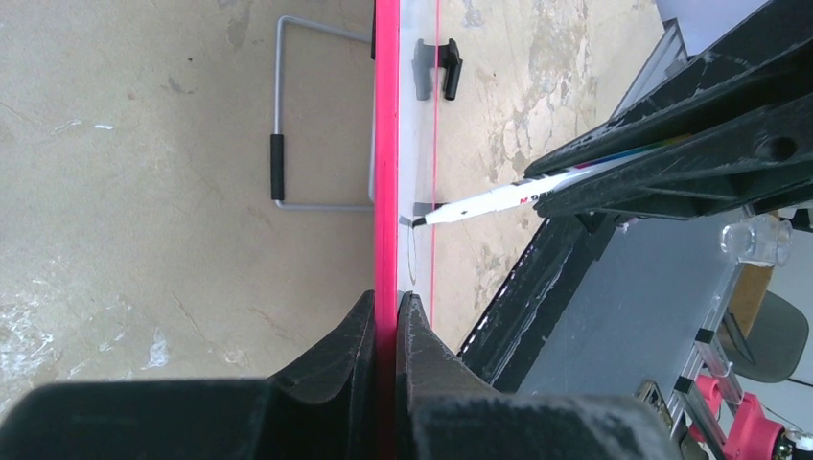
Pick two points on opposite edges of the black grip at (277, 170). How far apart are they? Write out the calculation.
Physical size ≈ 5.2 cm
Opposite edges: (277, 134), (277, 199)
Apparent size = 199 - 134 = 65 px
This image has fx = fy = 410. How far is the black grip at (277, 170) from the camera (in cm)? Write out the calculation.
Distance from the camera = focal length · physical size / apparent size = 410 · 5.2 / 65 = 32.8 cm
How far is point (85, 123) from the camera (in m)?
0.26
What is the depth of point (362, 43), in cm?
36.8
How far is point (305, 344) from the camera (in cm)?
36.0
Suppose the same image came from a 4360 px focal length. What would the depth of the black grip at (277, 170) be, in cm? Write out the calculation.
Distance from the camera = focal length · physical size / apparent size = 4360 · 5.2 / 65 = 348.8 cm
